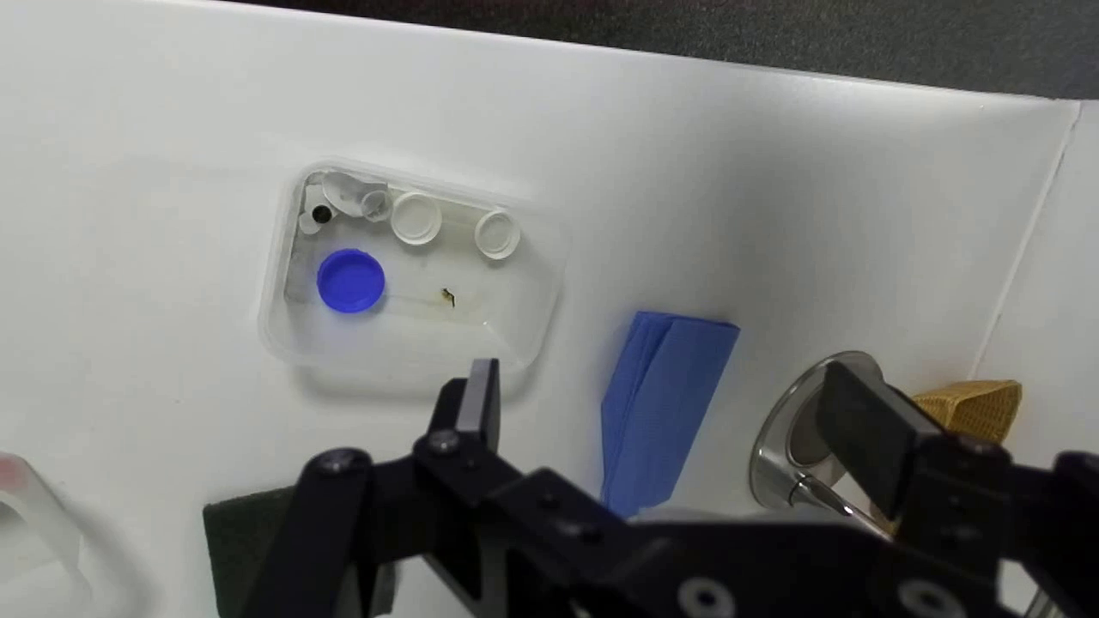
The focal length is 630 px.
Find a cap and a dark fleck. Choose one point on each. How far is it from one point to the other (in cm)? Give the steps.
Cap: pixel (351, 281), depth ≈ 38.3 cm
Dark fleck: pixel (448, 297), depth ≈ 42.4 cm
Gap across the image ≈ 5.3 cm
Depth gap = 42.4 - 38.3 = 4.1 cm
Total distance = √(gap across the image² + depth gap²) = √(5.3² + 4.1²) = 6.7 cm
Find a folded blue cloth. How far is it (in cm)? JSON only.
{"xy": [665, 412], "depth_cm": 54.3}
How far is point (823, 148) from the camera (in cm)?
53.8
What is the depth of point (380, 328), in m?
0.410
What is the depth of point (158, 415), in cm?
36.6
